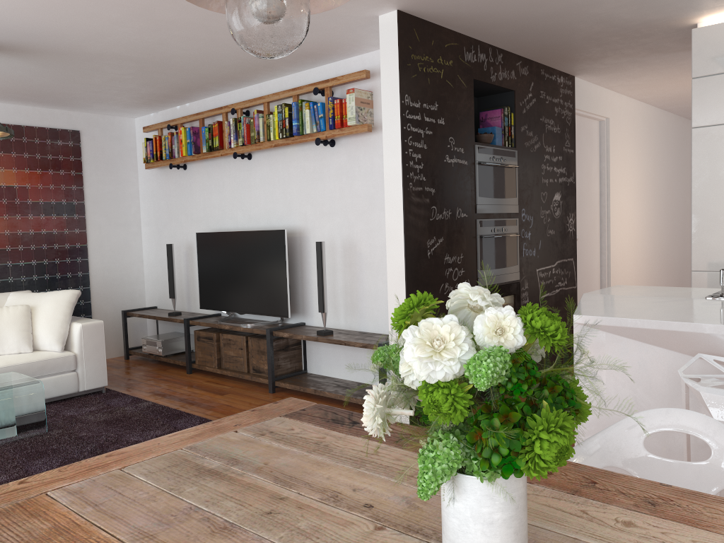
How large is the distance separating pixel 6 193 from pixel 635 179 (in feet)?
20.4

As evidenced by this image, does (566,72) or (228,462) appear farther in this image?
(566,72)

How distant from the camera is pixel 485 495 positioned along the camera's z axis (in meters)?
0.90

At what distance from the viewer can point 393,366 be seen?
3.34 feet

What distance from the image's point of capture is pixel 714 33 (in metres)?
3.87

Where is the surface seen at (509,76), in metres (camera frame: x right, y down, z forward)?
(1.08, -1.42, 4.58)

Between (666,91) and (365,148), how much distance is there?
3549mm

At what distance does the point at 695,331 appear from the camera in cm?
231

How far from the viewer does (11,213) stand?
18.9 feet

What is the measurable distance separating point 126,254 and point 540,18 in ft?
15.5

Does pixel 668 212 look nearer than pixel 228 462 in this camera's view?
No

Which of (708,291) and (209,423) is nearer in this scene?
(209,423)

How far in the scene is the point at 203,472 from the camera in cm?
140

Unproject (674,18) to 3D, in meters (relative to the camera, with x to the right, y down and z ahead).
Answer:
(1.96, -1.59, 3.93)

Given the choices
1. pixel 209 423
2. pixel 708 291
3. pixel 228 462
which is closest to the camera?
pixel 228 462

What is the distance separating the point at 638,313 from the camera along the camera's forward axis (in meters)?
2.55

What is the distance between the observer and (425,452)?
0.91 meters

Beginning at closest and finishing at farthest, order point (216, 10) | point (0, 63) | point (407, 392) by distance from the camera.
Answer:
1. point (407, 392)
2. point (216, 10)
3. point (0, 63)

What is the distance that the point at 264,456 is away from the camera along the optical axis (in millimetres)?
1483

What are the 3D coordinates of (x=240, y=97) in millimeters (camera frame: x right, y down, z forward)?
(-1056, -1511, 5459)

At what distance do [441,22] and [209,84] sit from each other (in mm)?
2253

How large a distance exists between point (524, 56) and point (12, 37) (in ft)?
11.5

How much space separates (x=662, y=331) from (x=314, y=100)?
328cm
